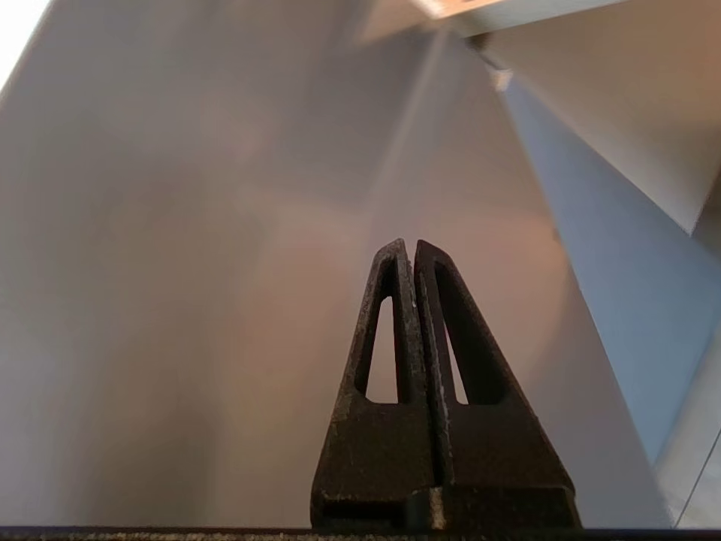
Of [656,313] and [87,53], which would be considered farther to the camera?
[656,313]

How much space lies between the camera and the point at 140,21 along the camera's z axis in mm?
367

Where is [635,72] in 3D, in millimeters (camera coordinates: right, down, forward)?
(404, -291, 702)

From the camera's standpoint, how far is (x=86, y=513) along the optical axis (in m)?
0.418

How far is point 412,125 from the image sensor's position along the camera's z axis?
1.637ft

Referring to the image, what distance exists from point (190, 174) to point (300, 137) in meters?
0.103

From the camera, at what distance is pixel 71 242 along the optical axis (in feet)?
1.225

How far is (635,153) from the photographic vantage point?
739mm

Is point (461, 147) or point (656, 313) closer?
point (461, 147)

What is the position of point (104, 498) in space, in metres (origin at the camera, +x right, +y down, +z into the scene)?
(-0.222, 0.197, 0.422)

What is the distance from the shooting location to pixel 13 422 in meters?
0.378

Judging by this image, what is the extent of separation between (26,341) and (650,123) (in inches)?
33.60

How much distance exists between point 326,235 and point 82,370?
0.777 ft

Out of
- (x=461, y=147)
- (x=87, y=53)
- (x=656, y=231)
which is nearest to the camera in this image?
(x=87, y=53)

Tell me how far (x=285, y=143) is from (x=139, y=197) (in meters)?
0.132

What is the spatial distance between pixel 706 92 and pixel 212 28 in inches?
32.98

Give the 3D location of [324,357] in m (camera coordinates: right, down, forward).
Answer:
(-0.037, 0.088, 0.496)

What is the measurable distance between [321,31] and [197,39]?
109mm

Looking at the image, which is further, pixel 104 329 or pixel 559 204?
pixel 559 204

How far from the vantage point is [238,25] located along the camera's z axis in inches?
15.75

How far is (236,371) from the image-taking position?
1.499 feet

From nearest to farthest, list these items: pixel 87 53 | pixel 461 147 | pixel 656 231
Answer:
1. pixel 87 53
2. pixel 461 147
3. pixel 656 231

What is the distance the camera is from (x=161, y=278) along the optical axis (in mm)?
409
